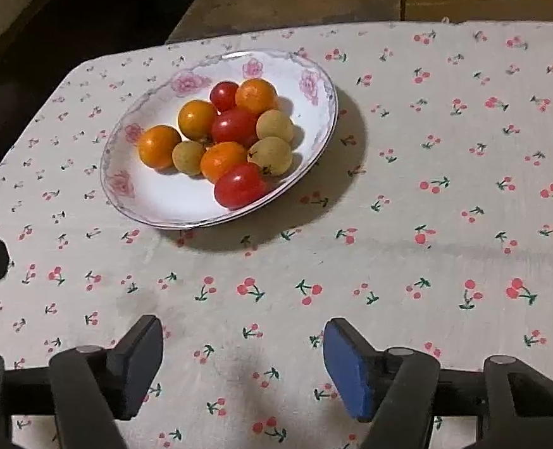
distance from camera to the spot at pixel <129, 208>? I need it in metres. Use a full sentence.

The z-distance from the camera to the spot at pixel <129, 208> is 0.315 metres.

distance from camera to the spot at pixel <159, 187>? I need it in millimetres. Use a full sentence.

The spot at pixel <159, 187> is at a depth of 352 millimetres.

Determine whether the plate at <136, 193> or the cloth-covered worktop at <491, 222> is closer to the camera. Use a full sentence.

Between the plate at <136, 193> and the cloth-covered worktop at <491, 222>, the one that comes first in depth is the cloth-covered worktop.

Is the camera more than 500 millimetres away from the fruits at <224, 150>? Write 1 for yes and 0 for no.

0

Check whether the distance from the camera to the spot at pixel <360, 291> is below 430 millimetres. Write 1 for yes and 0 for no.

1

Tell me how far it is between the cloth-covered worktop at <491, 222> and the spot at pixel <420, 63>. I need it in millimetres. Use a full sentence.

The direct distance between the cloth-covered worktop at <491, 222> and the spot at pixel <420, 63> works out to 165 millimetres.

